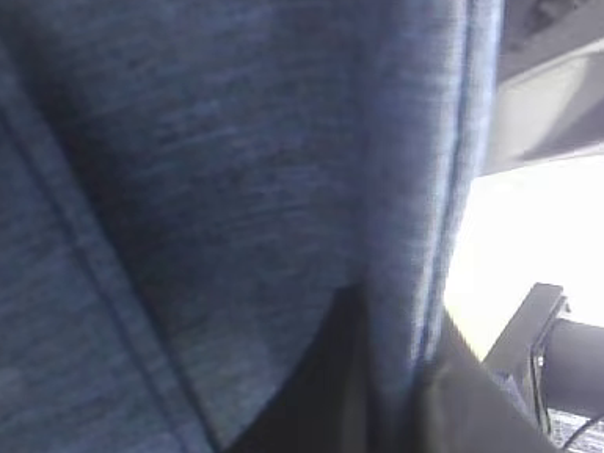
Q1. Which lies at the greater depth: the spot at 505,420 or the spot at 553,351?
A1. The spot at 553,351

Q2. Which lies at the greater depth: the spot at 440,312 or the spot at 491,427?
A2. The spot at 440,312

Q3. Which lies at the greater depth: the spot at 425,394 or the spot at 311,312?
A3. The spot at 311,312

Q4. Tell me the distance from the camera to the spot at 532,452. A rough figure will do. Don't use digits.
A4. Seventy-seven millimetres

Q5. Report the point-to-point distance between the spot at 505,420 and the spot at 440,312. A rough figure will do. Don't use digits.
A5. Twenty-three millimetres

